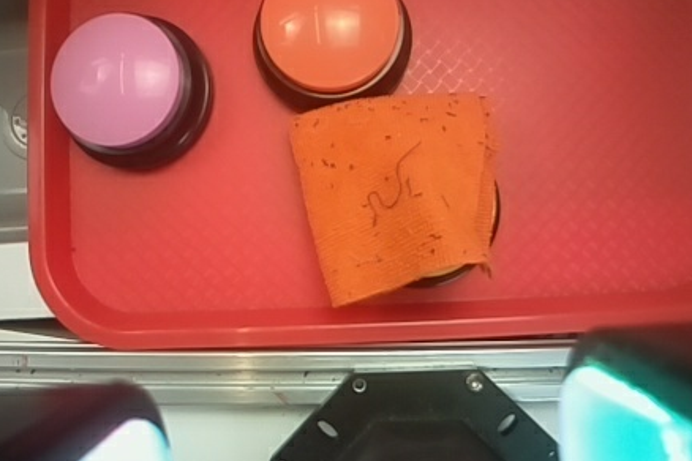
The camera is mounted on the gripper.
What gripper opening do I need for the orange cloth at pixel (398, 193)? A rough figure will do. Tell me briefly.

Somewhere near 9 cm.

i need the depth for the orange cloth at pixel (398, 193)
A rough figure will do. Tell me briefly.

23 cm or so.

Tell me the distance between the pink button at pixel (124, 84) and the red tray at pixel (634, 158). A rough figure will do. Tell me briefly.

Approximately 28 cm.

Find the distance between the orange button at pixel (334, 26) and the orange cloth at pixel (398, 193). A rough figure will do. Answer in a sentence.

They're about 10 cm apart.

